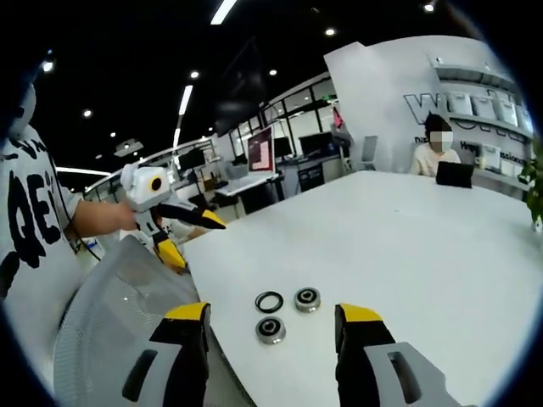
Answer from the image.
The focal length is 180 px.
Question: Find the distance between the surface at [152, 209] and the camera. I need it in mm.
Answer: 256 millimetres

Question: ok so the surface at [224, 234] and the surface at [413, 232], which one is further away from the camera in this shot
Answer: the surface at [224, 234]

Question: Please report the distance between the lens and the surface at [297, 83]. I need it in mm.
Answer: 2599 millimetres

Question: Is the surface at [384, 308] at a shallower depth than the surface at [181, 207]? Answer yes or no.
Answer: yes

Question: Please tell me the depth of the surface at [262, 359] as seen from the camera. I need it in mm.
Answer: 187 millimetres

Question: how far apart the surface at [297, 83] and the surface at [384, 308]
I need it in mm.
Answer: 3532 millimetres

